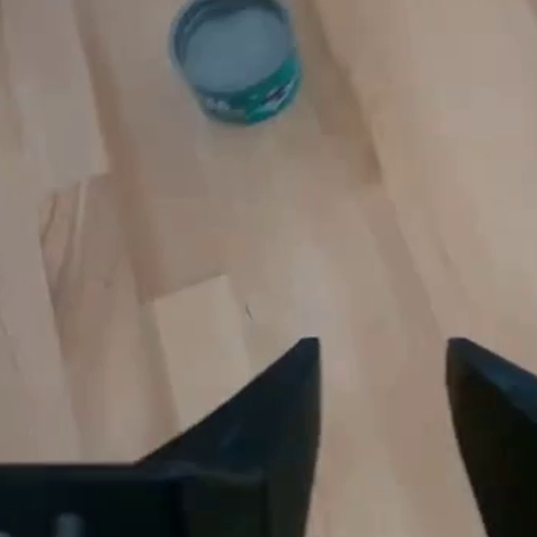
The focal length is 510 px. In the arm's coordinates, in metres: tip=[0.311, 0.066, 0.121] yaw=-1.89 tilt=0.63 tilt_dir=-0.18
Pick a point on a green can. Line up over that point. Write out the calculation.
Green can: pixel (232, 46)
Going straight down, the gripper lands at: (394, 384)
Gap right in the image ≈ -0.077 m
Gap up in the image ≈ 0.165 m
Image right, in the arm's axes = (cos(yaw), sin(yaw)) = (cos(-1.89), sin(-1.89)) = (-0.314, -0.949)
Image up, in the arm's axes = (-sin(yaw), cos(yaw)) = (0.949, -0.314)
Move = gap right · image right + gap up · image up = -0.077 · (-0.314, -0.949) + 0.165 · (0.949, -0.314) = (0.181, 0.021) m
Target = tip + move = (0.311, 0.066) + (0.181, 0.021) = (0.492, 0.087) m
Distance to move = √(0.181² + 0.021²) = 0.182 m
Lined up to begin with (within 0.02 m)? 0.182 ≥ 0.02, so no
